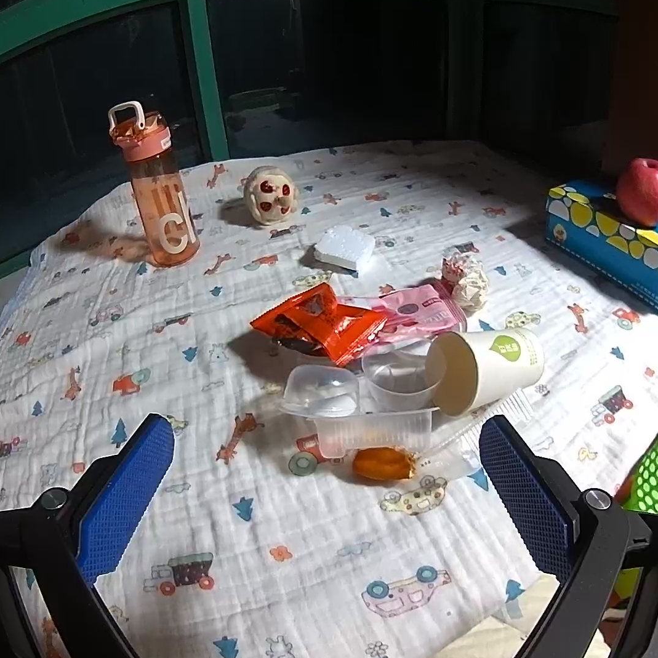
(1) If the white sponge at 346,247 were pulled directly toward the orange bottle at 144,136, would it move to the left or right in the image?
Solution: left
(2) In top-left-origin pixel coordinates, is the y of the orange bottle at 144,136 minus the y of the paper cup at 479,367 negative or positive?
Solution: negative
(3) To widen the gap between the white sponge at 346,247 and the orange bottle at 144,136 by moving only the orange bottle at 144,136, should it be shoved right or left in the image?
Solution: left
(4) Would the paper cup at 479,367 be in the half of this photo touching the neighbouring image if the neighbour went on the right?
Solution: yes
